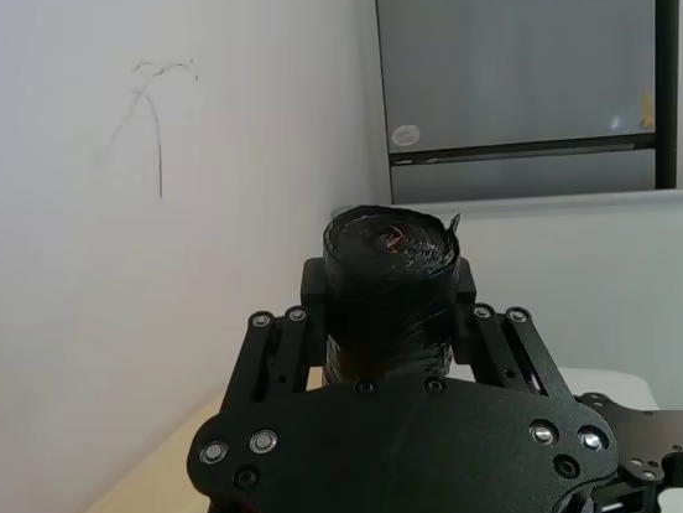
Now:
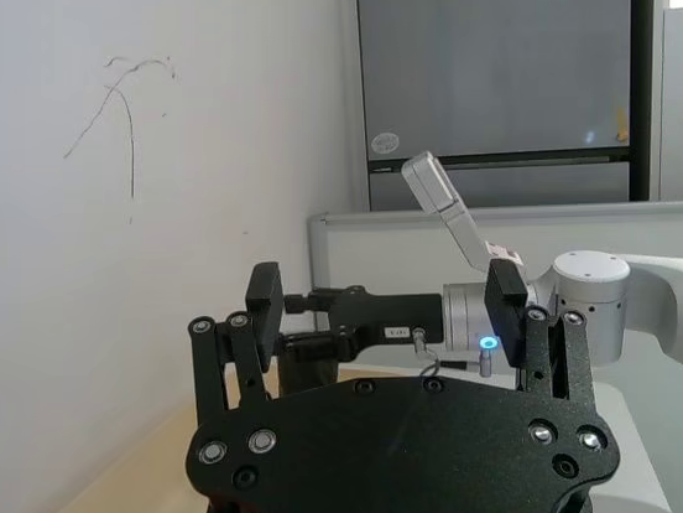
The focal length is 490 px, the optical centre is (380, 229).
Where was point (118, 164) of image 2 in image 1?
[146, 164]
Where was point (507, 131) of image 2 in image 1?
[529, 121]
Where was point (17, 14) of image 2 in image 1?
[50, 24]
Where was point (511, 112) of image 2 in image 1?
[532, 101]
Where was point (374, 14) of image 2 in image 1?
[392, 6]
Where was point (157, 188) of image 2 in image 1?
[184, 187]
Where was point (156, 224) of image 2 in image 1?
[183, 222]
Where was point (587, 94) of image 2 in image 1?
[610, 81]
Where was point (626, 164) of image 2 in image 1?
[652, 151]
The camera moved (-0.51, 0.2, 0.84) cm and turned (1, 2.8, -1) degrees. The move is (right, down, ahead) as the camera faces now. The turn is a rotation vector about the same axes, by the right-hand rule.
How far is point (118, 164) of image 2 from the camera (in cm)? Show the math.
Same point in image 1: (146, 164)
Lens distortion: small
With the camera's turn undone = (146, 164) rotated by (-1, -2.8, 1) degrees = (118, 167)
Disparity in y = 167 - 164 = 3 px, too small to triangulate
Estimated depth ~ 48.3 cm
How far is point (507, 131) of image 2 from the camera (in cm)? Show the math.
Same point in image 1: (529, 121)
Lens distortion: small
With the camera's turn undone = (529, 121) rotated by (-1, -2.8, 1) degrees = (504, 134)
Disparity in x = 504 - 507 = -3 px, too small to triangulate
Estimated depth ~ 108.9 cm
